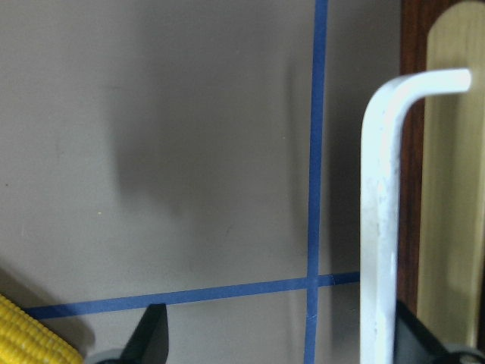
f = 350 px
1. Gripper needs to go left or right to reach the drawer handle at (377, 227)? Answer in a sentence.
The side of the gripper that the drawer handle at (377, 227) is on is the right.
